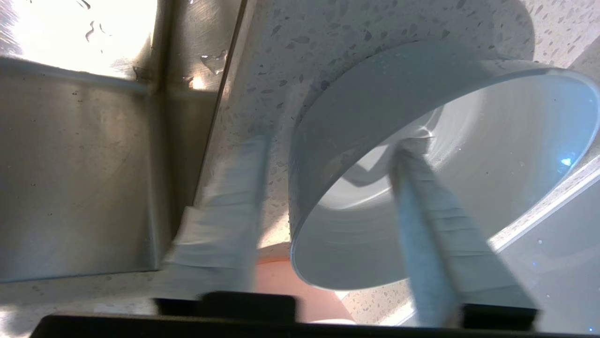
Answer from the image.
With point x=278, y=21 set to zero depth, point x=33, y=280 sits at 8.1 cm.
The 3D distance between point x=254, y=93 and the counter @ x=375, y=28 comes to 5.2 cm.
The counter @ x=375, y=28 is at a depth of 11.4 cm.
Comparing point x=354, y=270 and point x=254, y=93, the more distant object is point x=354, y=270.
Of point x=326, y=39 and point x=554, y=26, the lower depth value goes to point x=326, y=39.
